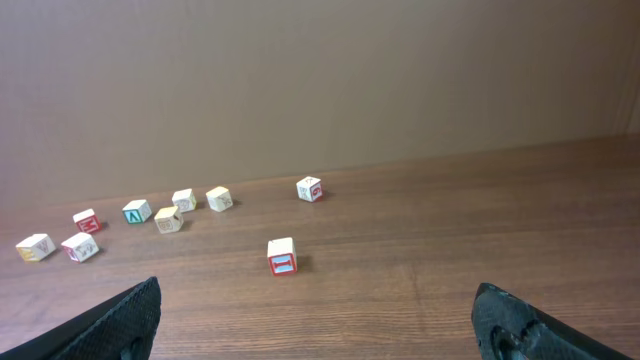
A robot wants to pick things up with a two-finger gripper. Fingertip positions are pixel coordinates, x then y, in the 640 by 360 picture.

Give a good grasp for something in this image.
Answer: [[263, 263], [305, 257]]

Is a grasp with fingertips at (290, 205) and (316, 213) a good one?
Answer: No

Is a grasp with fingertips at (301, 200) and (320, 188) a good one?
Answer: Yes

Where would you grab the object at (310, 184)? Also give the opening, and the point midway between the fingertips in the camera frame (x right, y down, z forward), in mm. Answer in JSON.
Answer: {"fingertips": [[292, 197], [327, 191]], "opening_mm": 59, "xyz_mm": [-11, 26, 542]}

